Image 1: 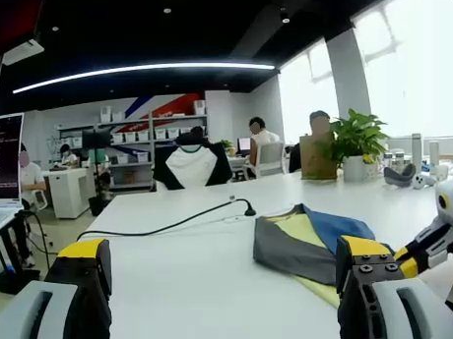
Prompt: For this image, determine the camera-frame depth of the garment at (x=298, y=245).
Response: 15.9 inches.

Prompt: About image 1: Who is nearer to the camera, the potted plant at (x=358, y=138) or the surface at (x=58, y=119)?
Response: The potted plant at (x=358, y=138).

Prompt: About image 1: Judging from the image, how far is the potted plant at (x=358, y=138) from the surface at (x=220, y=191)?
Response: 29.1 inches.

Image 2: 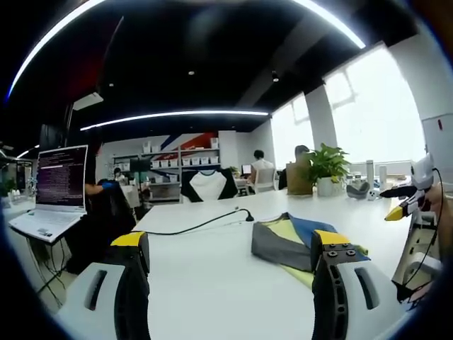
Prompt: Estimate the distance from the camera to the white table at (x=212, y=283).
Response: 9.4 inches.

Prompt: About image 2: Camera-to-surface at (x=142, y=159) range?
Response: 134.8 inches.

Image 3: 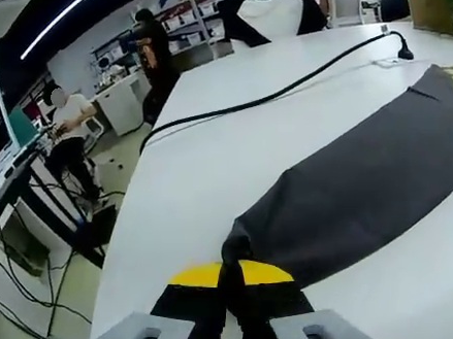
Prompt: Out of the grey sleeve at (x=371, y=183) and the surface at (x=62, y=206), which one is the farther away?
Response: The surface at (x=62, y=206).

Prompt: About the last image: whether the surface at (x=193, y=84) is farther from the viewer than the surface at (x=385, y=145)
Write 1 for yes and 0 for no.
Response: 1

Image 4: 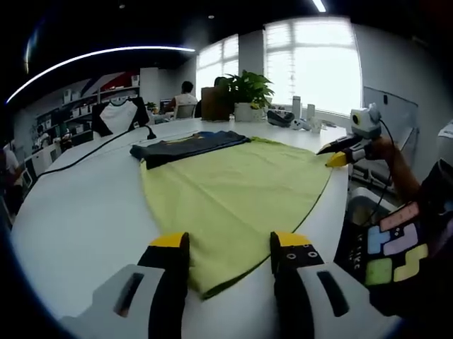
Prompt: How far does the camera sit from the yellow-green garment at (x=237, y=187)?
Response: 7.8 inches.

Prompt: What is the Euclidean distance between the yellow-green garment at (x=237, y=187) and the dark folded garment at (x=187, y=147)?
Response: 8.4 inches.

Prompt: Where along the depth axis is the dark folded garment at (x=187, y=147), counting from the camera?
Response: 14.2 inches.

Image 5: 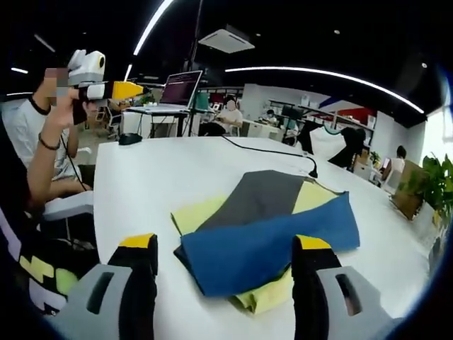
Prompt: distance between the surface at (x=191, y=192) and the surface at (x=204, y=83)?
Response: 77.4 inches.

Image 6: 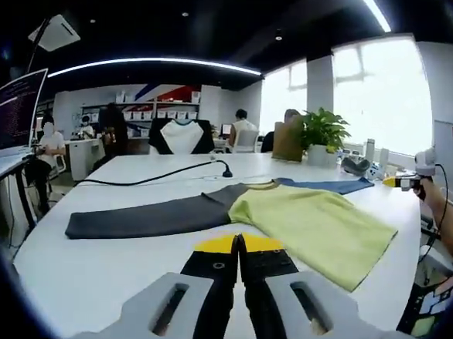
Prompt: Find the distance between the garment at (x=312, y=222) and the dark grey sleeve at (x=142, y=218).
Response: 12.5 inches.

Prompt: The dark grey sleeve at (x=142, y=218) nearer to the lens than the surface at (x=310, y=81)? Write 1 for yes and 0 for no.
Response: 1

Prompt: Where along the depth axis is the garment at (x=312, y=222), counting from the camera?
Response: 10.6 inches.

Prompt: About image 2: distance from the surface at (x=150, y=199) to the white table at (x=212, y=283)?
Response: 203.0 inches.

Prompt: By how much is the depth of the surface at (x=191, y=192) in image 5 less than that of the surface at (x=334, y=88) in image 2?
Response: 70.9 inches.

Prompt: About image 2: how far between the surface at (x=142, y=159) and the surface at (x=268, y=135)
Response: 153.8 inches.

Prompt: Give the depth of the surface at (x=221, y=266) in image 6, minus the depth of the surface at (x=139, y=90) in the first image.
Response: -192.6 inches.

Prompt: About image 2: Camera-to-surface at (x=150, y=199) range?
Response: 177.8 inches.

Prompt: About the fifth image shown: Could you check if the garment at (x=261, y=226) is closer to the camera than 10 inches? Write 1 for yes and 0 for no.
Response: 1

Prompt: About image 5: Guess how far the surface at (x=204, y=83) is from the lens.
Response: 70.4 inches.

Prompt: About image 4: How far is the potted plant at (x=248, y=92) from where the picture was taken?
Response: 34.3 inches.

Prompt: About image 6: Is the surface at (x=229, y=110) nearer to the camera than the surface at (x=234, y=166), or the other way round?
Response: The surface at (x=234, y=166).

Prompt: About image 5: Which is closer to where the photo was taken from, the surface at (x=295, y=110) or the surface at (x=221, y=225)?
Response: The surface at (x=221, y=225).

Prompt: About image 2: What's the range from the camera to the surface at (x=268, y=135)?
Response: 186.0 inches.

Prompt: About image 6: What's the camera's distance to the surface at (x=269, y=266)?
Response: 2.6 inches.

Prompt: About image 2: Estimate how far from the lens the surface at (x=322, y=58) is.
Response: 67.6 inches.

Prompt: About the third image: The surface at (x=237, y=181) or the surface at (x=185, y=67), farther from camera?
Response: The surface at (x=185, y=67).

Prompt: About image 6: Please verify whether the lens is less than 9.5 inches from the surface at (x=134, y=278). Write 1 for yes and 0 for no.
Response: 1

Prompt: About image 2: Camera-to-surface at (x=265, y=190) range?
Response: 113.1 inches.

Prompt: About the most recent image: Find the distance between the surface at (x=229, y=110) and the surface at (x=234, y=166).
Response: 196.4 inches.

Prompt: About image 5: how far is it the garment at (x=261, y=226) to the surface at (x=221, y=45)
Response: 145.4 inches.

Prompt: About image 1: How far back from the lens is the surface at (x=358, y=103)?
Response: 93.7 inches.

